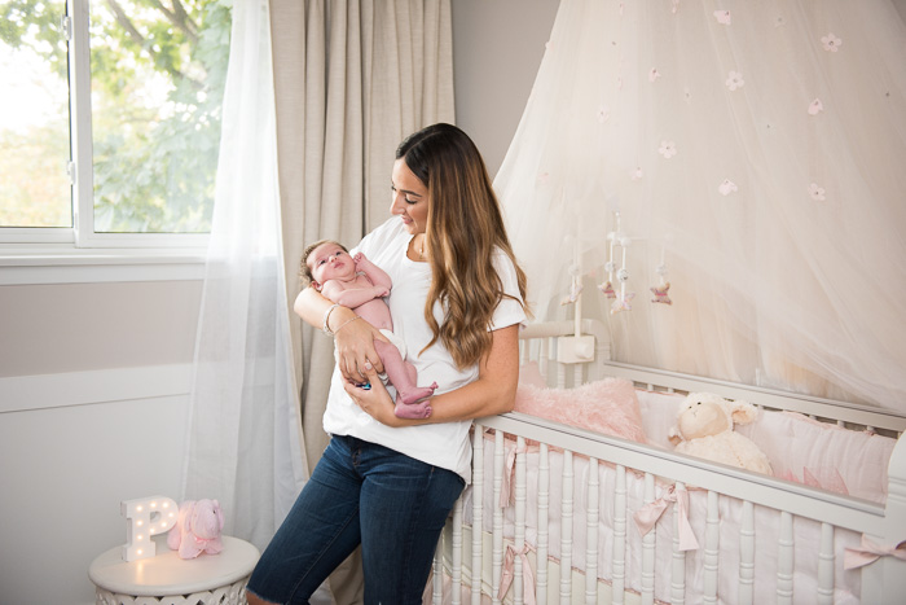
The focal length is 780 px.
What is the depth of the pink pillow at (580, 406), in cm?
214.6
